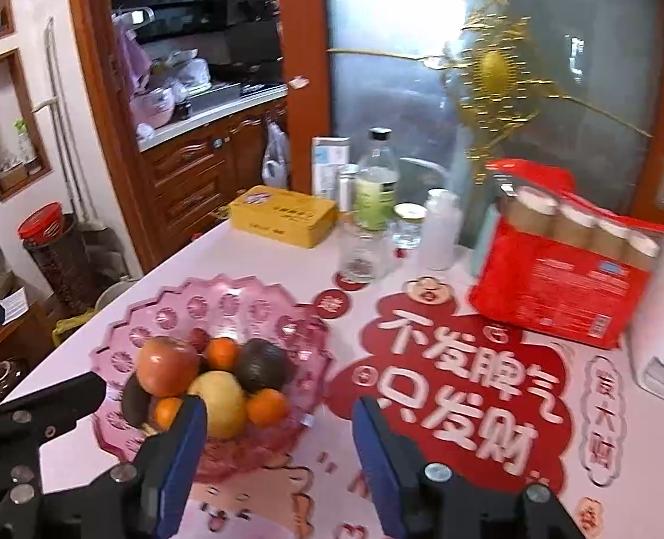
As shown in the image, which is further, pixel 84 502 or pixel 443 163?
pixel 443 163

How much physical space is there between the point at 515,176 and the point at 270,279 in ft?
1.28

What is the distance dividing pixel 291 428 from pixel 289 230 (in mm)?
390

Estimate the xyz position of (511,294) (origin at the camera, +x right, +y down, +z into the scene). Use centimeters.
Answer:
(25.4, 2.9, 46.0)

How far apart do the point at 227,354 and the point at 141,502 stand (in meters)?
0.34

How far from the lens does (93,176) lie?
1.16 meters

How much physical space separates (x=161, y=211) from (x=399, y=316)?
47.30 inches

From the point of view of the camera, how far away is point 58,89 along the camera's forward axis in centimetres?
93.1

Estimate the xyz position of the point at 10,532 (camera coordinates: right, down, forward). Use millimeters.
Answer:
(-65, 54, 35)

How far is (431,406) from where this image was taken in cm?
38.7

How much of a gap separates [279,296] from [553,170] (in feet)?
1.34

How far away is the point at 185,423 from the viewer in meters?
0.09

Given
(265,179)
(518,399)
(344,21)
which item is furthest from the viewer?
(265,179)

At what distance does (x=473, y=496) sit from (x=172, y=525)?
0.234 ft

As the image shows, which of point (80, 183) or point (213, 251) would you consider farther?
point (80, 183)

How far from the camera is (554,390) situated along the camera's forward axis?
401mm

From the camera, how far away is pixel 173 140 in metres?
1.30

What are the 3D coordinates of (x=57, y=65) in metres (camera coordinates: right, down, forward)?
(-0.953, -0.810, 0.870)

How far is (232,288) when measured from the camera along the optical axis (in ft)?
1.47

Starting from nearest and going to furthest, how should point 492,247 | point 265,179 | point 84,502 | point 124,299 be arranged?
1. point 84,502
2. point 492,247
3. point 124,299
4. point 265,179

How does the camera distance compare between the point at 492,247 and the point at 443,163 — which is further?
the point at 443,163

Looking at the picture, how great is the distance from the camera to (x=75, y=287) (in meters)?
1.16

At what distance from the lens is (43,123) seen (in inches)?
39.73
